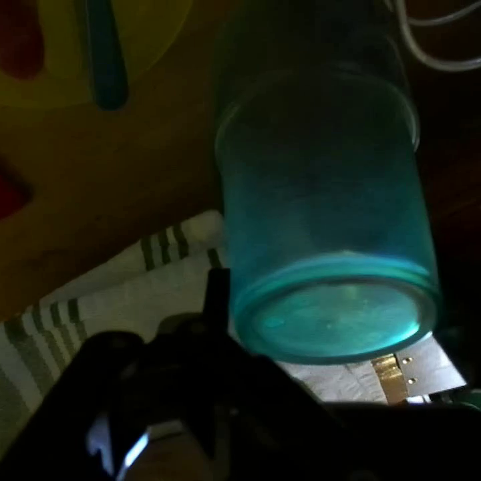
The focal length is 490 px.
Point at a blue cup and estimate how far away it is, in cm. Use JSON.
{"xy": [329, 208], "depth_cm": 14.1}
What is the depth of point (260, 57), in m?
0.17
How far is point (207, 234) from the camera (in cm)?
28.0
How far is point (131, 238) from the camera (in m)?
0.44
